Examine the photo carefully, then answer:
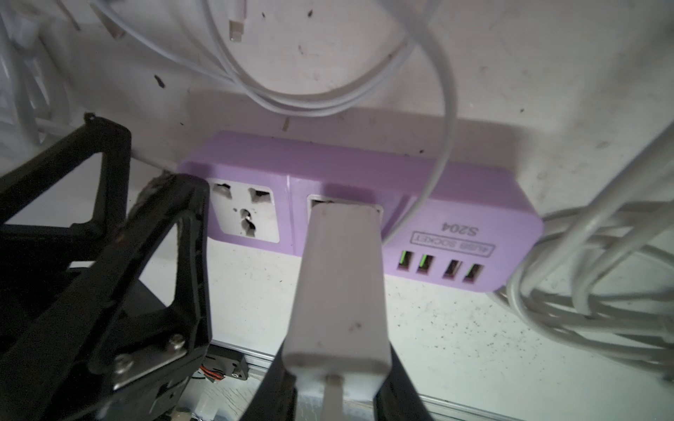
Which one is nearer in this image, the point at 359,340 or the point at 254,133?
the point at 359,340

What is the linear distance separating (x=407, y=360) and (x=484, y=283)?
16.4 centimetres

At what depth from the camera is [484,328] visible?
0.584ft

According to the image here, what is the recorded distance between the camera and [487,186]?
0.314 ft

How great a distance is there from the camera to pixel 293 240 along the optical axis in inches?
4.52

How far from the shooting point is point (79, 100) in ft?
0.40

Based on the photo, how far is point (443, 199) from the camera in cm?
9.0

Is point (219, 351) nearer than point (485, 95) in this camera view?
No

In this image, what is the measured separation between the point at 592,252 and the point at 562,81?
3.56 inches

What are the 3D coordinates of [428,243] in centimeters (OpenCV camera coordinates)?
(4.0, 1.5, 10.2)

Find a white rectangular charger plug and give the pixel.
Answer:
(341,284)

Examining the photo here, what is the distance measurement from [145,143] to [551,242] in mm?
219

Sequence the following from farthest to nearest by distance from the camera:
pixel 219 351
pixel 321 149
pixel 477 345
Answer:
pixel 219 351 > pixel 477 345 > pixel 321 149

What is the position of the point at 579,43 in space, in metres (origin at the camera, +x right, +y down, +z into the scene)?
(0.078, -0.049, 0.075)

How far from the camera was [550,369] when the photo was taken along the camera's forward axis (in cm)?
19.6

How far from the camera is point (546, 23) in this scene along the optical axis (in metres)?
0.07

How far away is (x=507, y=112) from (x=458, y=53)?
29 mm

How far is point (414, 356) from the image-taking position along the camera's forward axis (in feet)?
0.74
